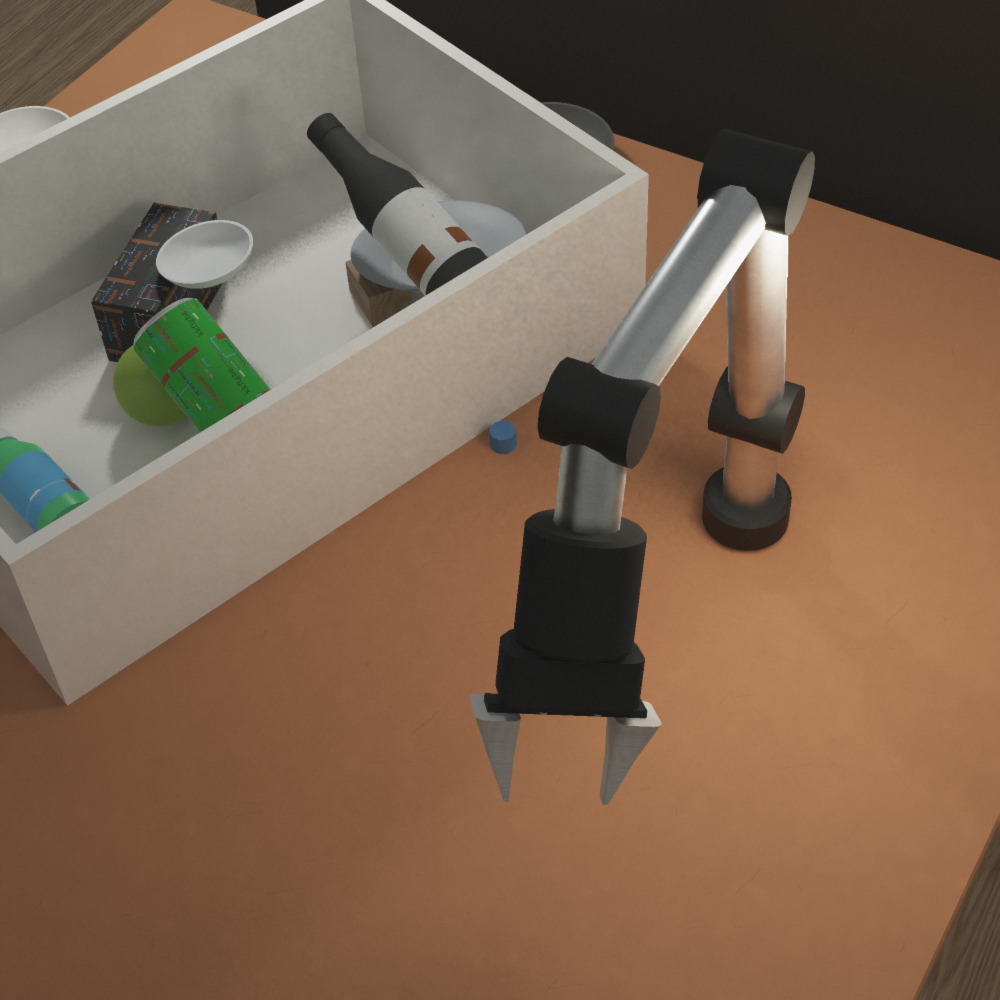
How far away does the cap near (503, 437) sit from the point where this was shot?
A: 5.4 m
B: 2.8 m
C: 1.4 m
D: 10.5 m
C

Estimate the extra distance from the camera to the spot at pixel (426, 16) compared with the bottle near (35, 483).
A: 1.0 m
B: 0.6 m
B

Please compute the straight-line distance between the bowl near (205, 254) and the cap near (503, 437).
A: 0.3 m
B: 0.2 m
A

So how far away from us is the spot at pixel (766, 63) in this picture?
A: 9.1 m
B: 3.0 m
C: 5.2 m
D: 1.7 m
D

I want the one farther from the camera, the can near (197, 363) or the spot at pixel (714, 960).
A: the spot at pixel (714, 960)
B: the can near (197, 363)
B

please estimate depth for the bowl near (205, 254)
A: 3.1 m
B: 6.2 m
C: 12.6 m
D: 1.5 m
D

